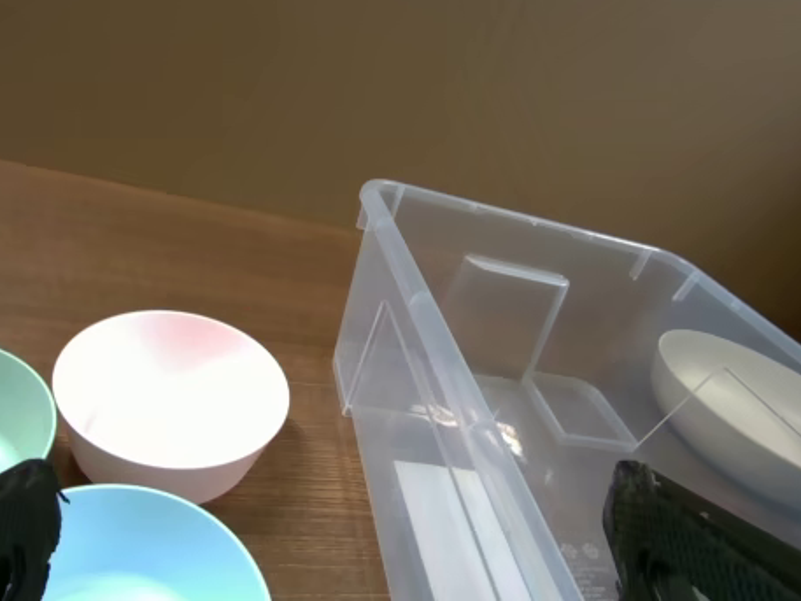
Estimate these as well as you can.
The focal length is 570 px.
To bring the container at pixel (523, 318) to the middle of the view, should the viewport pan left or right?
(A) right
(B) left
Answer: (A)
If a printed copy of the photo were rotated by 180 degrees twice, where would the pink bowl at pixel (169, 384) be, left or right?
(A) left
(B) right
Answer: (A)
